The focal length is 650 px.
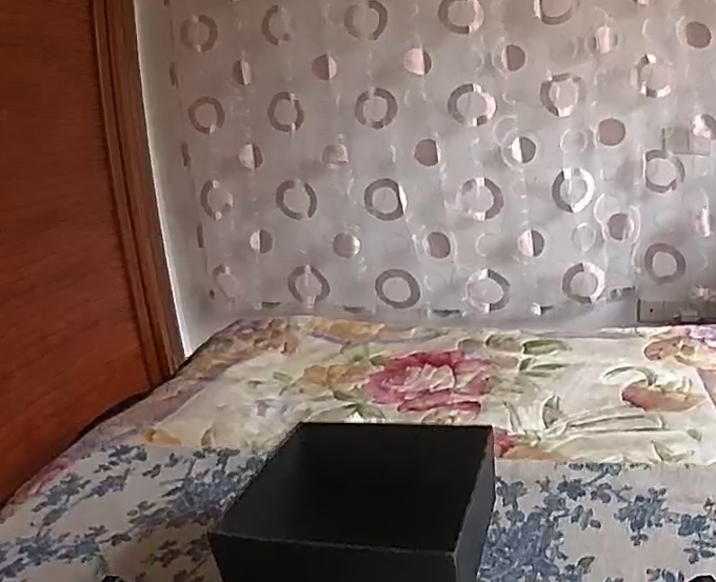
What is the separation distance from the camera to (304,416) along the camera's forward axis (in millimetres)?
1230

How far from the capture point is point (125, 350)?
1433mm

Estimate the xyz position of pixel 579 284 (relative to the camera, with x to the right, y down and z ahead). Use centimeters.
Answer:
(75.5, -3.6, 214.4)

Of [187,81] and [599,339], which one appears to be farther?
[187,81]

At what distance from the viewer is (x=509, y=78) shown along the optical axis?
6.694 feet

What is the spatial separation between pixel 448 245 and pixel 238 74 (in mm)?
990

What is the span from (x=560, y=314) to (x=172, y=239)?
4.914 ft

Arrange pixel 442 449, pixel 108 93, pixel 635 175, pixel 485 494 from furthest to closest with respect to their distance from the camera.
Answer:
pixel 635 175 > pixel 108 93 > pixel 442 449 > pixel 485 494

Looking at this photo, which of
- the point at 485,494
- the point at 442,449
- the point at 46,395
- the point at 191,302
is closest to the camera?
the point at 485,494

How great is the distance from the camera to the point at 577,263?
213.1 cm

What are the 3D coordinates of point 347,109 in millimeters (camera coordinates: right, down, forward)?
(-41, -635, 2210)

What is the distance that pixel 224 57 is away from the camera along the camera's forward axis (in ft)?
7.447

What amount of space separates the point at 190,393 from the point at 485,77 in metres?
1.426

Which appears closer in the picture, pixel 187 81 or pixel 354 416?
pixel 354 416

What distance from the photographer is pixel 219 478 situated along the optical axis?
47.1 centimetres

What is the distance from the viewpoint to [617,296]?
211.4 cm

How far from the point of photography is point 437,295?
2290 millimetres

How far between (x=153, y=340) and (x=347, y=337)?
0.482m

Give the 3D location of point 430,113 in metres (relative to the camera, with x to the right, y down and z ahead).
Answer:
(0.234, -0.609, 2.141)

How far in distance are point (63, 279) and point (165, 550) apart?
3.299 feet

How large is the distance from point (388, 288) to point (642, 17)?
1.310 meters

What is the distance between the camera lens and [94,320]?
1333 mm

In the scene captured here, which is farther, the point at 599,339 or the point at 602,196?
the point at 602,196
